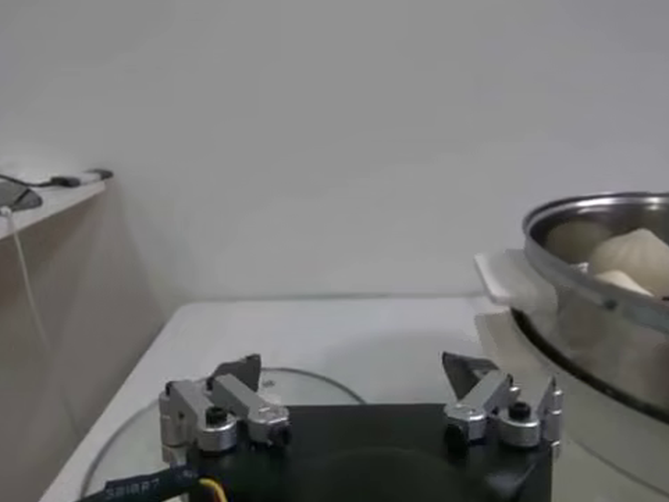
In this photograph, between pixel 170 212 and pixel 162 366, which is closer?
pixel 162 366

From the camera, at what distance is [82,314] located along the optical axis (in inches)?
30.61

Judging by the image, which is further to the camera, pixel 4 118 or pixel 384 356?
pixel 4 118

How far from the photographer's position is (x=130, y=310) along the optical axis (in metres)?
0.772

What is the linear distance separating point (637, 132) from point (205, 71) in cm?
62.0

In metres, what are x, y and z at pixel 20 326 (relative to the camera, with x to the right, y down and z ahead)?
(-0.551, 0.131, 0.786)

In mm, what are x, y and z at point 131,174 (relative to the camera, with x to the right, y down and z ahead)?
(-311, -117, 694)

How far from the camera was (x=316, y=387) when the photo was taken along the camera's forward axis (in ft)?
1.742

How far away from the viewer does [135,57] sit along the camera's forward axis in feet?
2.090

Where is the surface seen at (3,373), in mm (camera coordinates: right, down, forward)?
(-608, 224, 821)

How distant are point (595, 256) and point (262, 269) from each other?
47.7 cm

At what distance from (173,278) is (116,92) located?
0.295 meters

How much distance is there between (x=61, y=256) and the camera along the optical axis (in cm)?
74.3

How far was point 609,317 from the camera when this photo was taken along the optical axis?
27.5 centimetres

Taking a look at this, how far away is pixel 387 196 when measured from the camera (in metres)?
0.695

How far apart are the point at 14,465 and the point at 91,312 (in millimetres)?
414

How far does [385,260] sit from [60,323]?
1.877ft

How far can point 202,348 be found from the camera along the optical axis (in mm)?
623

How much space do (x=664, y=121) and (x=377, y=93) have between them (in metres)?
0.406

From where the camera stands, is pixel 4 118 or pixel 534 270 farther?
pixel 4 118

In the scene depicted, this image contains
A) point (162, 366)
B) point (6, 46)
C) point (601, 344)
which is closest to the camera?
point (601, 344)

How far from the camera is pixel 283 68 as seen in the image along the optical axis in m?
0.636

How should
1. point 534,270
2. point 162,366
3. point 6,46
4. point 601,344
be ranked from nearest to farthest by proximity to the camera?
point 601,344 → point 534,270 → point 162,366 → point 6,46
